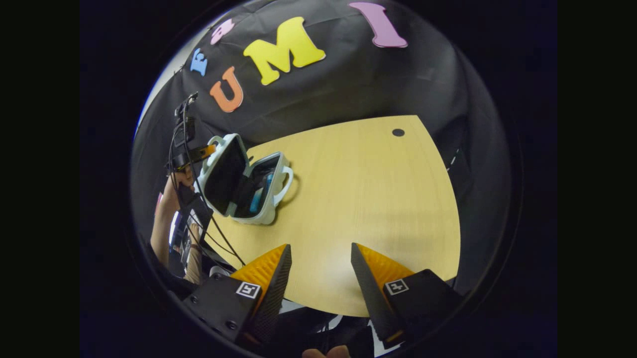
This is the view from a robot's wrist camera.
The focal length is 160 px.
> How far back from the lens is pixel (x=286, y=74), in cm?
Its depth is about 51.9 cm.
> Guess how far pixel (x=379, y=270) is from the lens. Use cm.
Roughly 10.3 cm.
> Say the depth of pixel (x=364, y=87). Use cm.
That's 51.5 cm.
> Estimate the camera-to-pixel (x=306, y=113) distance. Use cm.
Roughly 71.0 cm from the viewpoint.
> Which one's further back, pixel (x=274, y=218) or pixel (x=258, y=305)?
Pixel (x=274, y=218) is the farther one.
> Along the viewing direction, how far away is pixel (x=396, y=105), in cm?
Its depth is about 55.2 cm.
